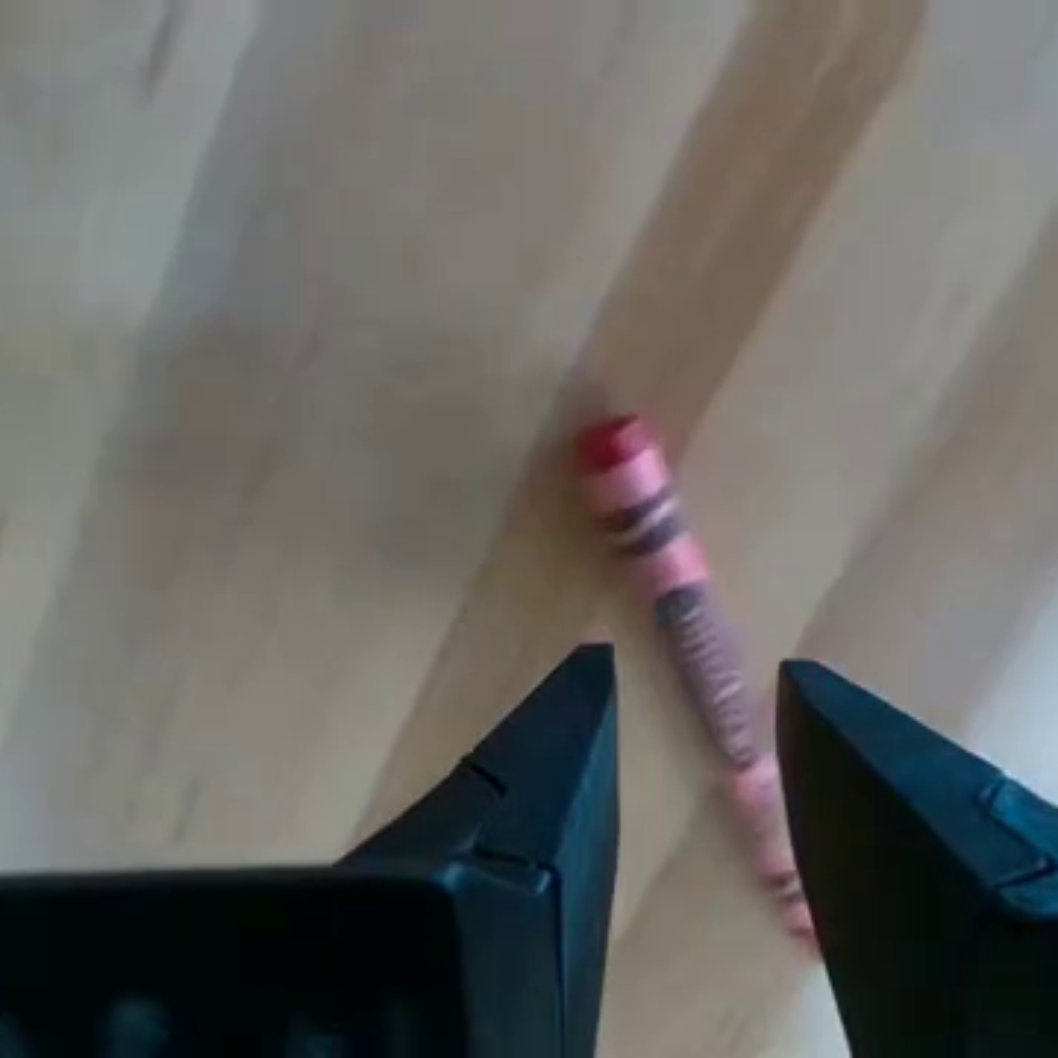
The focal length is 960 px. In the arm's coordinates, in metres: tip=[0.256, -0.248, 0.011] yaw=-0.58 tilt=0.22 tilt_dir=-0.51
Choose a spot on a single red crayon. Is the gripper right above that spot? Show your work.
Single red crayon: pixel (674, 630)
Where the gripper would land: (679, 625)
Gap right in the image: about -0.001 m
Gap up in the image: about -0.001 m
Image right, in the arm's axes = (cos(yaw), sin(yaw)) = (cos(-0.58), sin(-0.58)) = (0.836, -0.548)
Image up, in the arm's axes = (-sin(yaw), cos(yaw)) = (0.548, 0.836)
Move = gap right * image right + gap up * image up = -0.001 * (0.836, -0.548) + (-0.001) * (0.548, 0.836) = (-0.001, 0.000) m
Target = tip + move = (0.256, -0.248) + (-0.001, 0.000) = (0.255, -0.248) m
Distance to move = sqrt((-0.001)^2 + 0.000^2) = 0.001 m
Lined up (within 0.02 m)? 0.001 < 0.02, so yes
